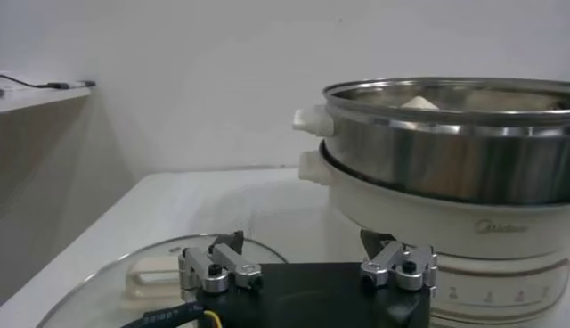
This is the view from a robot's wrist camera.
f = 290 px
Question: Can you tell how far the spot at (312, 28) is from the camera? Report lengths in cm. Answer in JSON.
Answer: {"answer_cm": 61.5}

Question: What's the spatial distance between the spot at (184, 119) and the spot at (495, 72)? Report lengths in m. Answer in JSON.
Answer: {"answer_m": 0.712}

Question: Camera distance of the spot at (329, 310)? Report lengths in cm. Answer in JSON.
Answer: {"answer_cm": 13.4}

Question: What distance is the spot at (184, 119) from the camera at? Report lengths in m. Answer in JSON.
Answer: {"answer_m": 0.690}

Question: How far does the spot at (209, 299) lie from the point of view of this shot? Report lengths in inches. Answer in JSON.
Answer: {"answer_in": 5.7}

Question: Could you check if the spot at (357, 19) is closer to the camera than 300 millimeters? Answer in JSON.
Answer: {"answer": false}

